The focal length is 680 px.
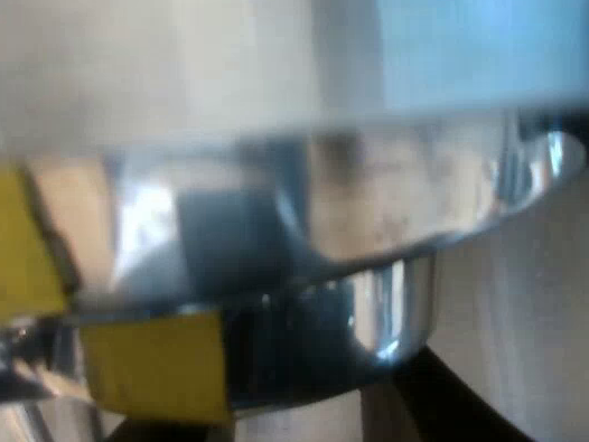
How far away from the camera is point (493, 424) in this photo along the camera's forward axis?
0.076 m

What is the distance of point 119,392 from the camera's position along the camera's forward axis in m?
0.078

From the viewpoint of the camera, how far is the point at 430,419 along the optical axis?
0.257 ft

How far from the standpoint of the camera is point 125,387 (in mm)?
78

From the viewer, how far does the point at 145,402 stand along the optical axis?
0.077m

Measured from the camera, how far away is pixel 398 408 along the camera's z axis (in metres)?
0.085

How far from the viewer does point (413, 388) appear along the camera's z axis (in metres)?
0.084

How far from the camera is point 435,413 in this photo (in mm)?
79
